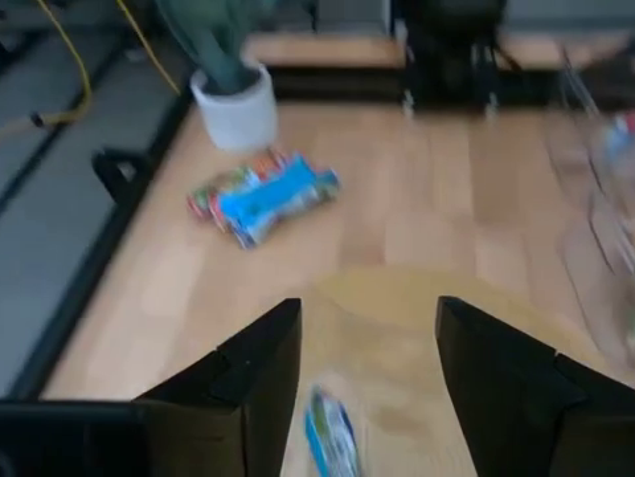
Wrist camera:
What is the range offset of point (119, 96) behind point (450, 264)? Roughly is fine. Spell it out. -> one hundred eighty-five centimetres
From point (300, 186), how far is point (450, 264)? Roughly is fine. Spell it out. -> eighteen centimetres
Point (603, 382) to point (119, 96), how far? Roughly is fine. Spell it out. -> two hundred fifty-nine centimetres
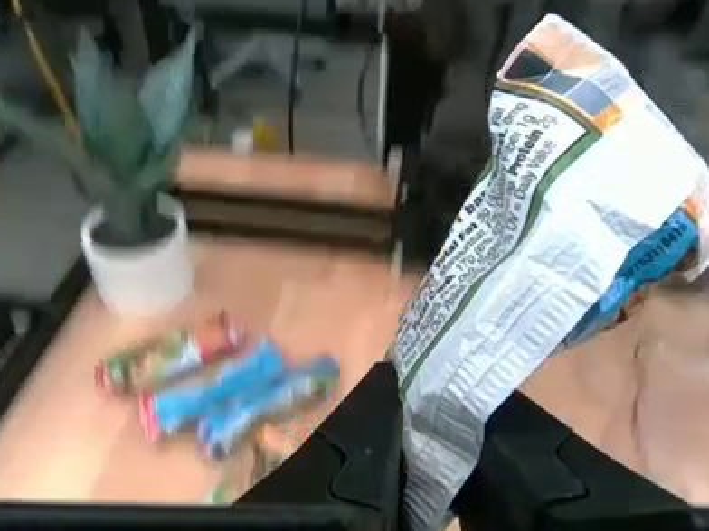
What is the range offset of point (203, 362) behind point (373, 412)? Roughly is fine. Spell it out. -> forty-three centimetres
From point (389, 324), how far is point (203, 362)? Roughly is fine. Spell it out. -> eighteen centimetres
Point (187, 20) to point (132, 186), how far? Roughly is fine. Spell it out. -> fifty centimetres
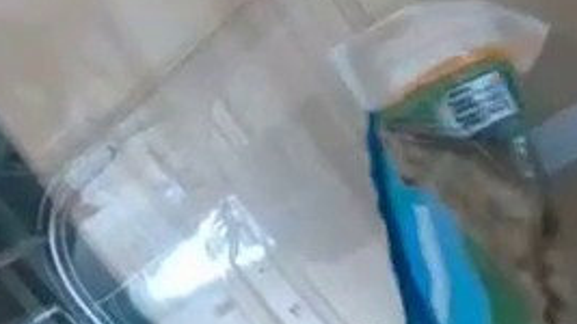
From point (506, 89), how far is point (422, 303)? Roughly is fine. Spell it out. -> four centimetres
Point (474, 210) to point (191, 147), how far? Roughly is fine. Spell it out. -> eight centimetres
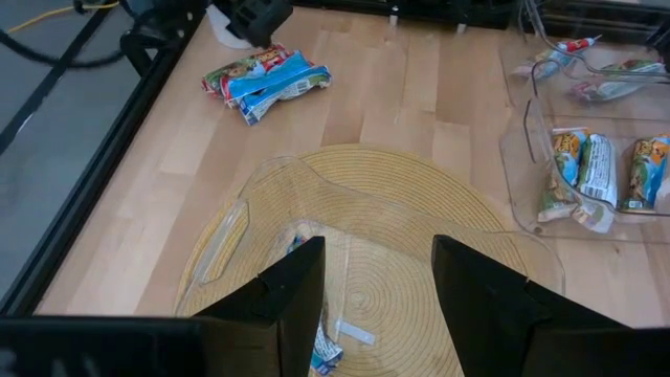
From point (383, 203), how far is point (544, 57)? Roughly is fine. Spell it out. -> thirty-three centimetres
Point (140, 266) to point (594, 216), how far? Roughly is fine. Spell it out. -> forty-eight centimetres
